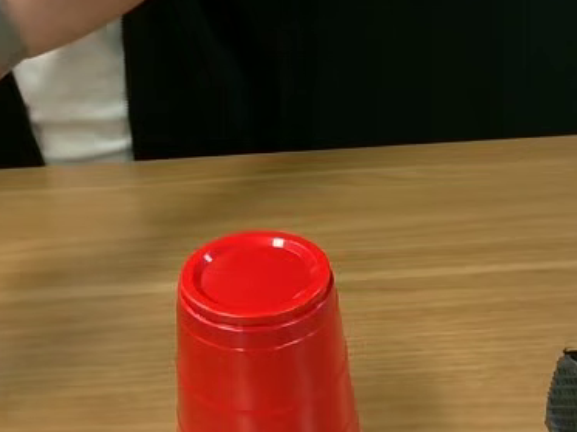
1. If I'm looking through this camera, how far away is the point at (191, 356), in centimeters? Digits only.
23.5
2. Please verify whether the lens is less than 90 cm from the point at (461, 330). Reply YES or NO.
YES
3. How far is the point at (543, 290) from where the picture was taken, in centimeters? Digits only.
41.1
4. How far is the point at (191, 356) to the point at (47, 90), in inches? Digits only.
19.1
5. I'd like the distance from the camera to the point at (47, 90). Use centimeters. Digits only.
62.4
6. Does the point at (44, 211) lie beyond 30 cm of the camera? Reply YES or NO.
YES
